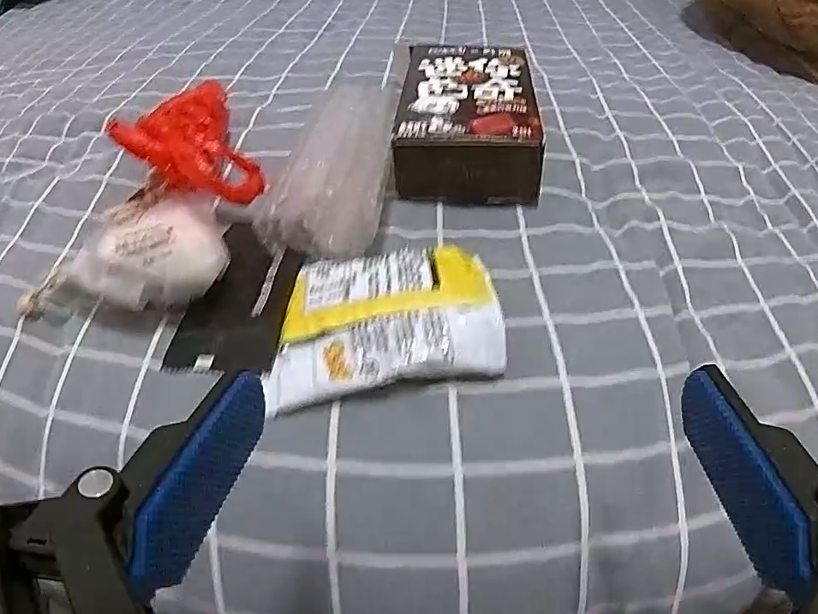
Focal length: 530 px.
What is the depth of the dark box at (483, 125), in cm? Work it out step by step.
True size: about 9.0 cm
Edge pixels: (392, 125), (542, 125)
Size in the image = 542 - 392 = 150 px
Depth = focal length * true size / size in the image = 530 * 9.0 / 150 = 31.8 cm
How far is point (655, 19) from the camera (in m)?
0.730
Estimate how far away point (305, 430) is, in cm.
19.7
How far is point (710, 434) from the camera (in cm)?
9.1
